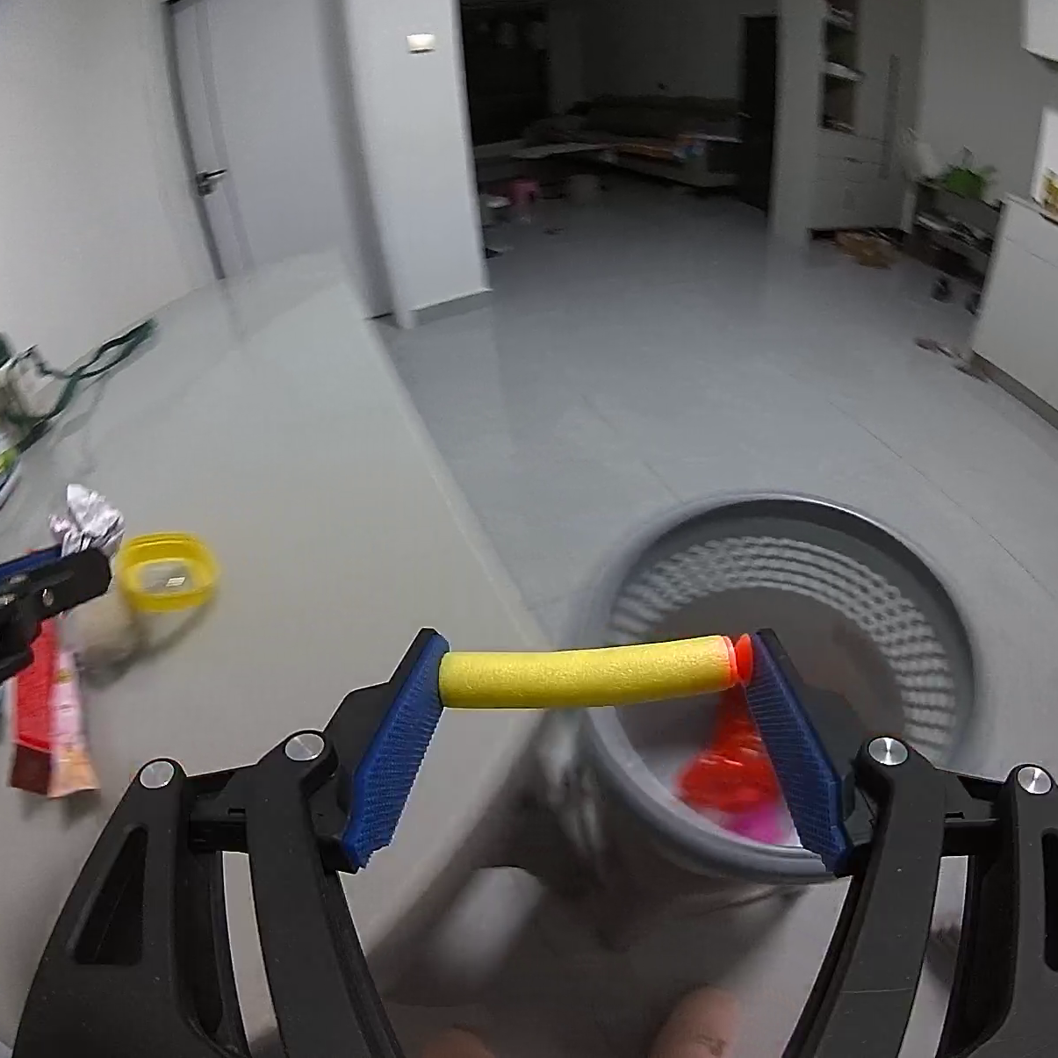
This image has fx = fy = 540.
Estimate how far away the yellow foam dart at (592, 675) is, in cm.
11.9
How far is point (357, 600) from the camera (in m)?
0.295
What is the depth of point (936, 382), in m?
1.851
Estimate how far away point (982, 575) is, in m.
1.169
